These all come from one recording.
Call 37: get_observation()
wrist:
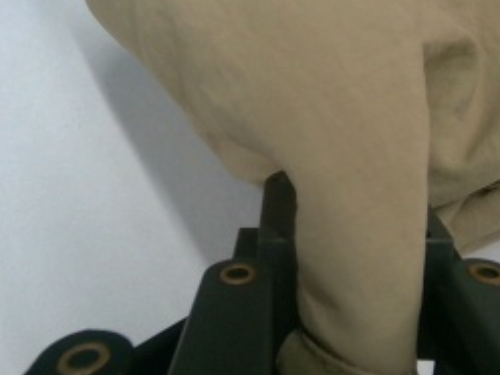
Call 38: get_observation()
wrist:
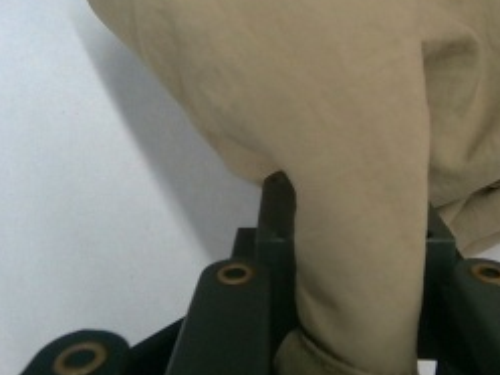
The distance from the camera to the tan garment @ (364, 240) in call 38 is 6.5 centimeters.
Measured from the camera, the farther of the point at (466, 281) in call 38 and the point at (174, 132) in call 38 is the point at (174, 132) in call 38.
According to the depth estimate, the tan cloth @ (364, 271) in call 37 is 6.8 centimeters from the camera.
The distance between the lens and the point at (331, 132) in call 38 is 6.6 centimeters.
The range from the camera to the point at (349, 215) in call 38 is 6.6 centimeters.
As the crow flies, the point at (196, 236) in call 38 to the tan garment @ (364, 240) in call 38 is 7.6 centimeters.
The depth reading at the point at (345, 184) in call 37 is 6.8 centimeters.
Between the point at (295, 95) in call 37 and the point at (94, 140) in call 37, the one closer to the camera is the point at (295, 95) in call 37.
